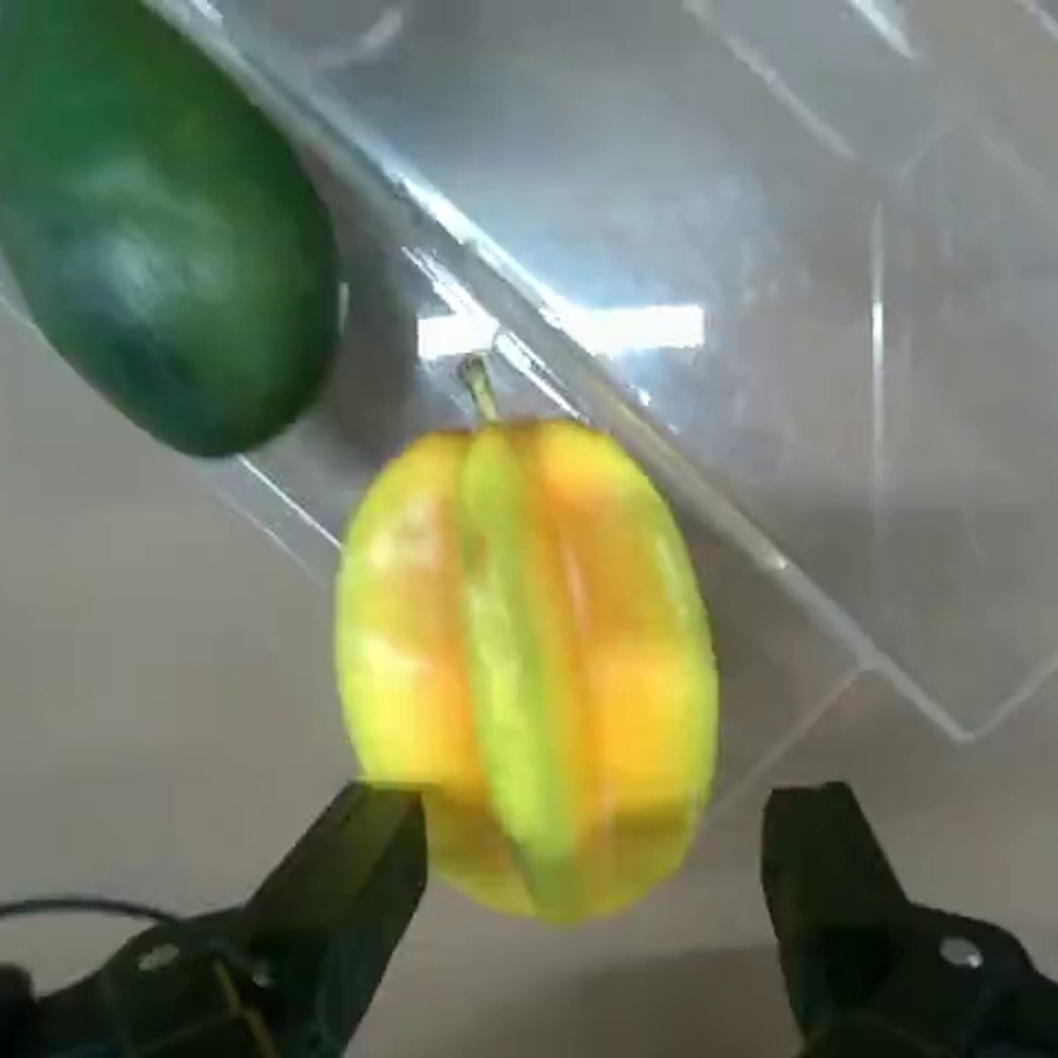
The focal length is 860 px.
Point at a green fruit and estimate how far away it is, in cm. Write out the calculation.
Position in the image: (155, 210)
Opposite edges: (34, 317), (254, 107)
Size in the image = √((254 - 34)² + (317 - 107)²) = 304 px
Real size ≈ 5.6 cm
Distance from the camera = focal length · real size / size in the image = 860 · 5.6 / 304 = 15.8 cm
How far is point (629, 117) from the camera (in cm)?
22.0
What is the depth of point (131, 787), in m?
0.247
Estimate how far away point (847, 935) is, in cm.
10.0
